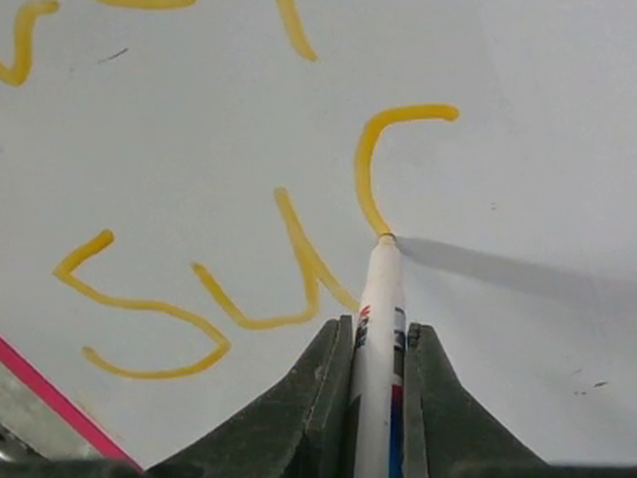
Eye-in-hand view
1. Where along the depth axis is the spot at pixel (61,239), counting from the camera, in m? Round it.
About 0.20 meters.
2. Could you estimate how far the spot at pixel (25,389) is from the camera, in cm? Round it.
It's about 36 centimeters away.
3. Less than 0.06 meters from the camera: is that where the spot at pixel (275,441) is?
no
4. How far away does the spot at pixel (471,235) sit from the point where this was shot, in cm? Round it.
I'd say 18 centimeters.
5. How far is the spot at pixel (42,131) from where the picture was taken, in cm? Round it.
Maybe 18 centimeters.
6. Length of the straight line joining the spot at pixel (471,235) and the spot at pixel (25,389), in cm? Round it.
Looks like 26 centimeters.
